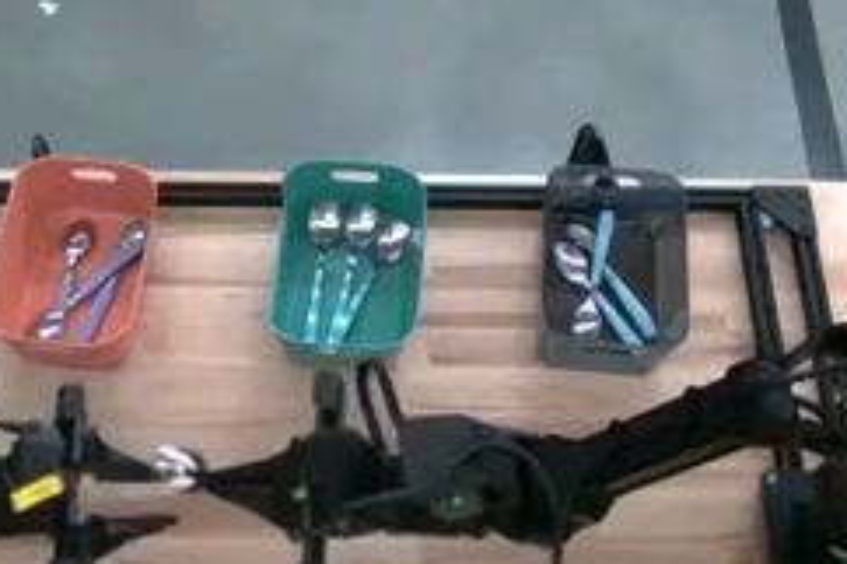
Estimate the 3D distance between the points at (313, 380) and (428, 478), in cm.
14.9
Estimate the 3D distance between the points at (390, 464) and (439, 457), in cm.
8.2
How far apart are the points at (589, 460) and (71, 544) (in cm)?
39.3
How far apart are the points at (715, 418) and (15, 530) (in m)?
0.525
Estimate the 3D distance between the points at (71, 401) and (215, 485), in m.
0.143
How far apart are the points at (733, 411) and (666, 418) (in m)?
0.049
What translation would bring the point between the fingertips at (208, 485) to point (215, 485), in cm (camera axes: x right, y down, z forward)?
0.6, -0.1, -0.7
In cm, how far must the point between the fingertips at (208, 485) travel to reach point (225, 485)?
1.7
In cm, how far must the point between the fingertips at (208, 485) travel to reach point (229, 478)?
2.0
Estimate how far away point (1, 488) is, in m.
0.862
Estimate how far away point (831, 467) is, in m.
0.909
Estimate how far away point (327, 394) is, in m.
0.845
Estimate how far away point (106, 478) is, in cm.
92.1
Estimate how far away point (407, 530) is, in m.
0.825
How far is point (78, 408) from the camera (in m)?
0.896
